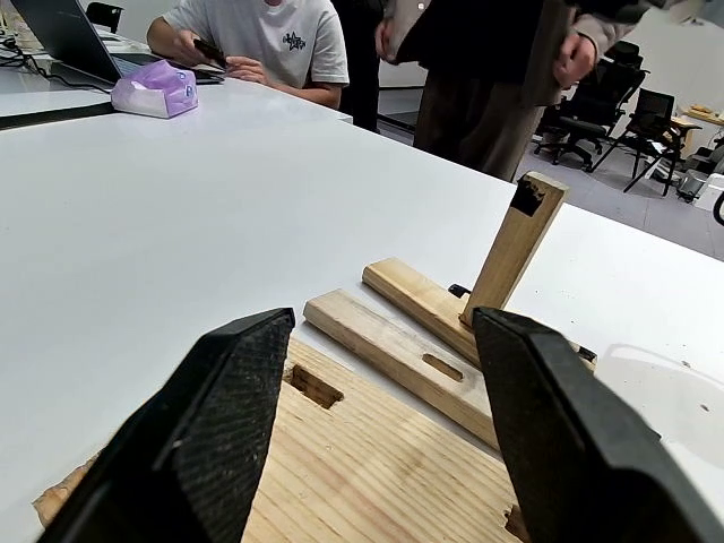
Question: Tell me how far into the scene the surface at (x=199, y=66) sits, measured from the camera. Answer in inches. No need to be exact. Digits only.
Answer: 36

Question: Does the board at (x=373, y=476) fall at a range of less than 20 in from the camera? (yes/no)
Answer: yes

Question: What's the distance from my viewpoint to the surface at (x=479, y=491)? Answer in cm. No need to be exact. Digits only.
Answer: 16

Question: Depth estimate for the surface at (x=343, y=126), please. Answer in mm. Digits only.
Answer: 788

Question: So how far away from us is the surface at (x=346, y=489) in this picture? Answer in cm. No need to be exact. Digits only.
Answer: 15

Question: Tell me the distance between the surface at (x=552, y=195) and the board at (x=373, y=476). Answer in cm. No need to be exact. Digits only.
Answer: 17

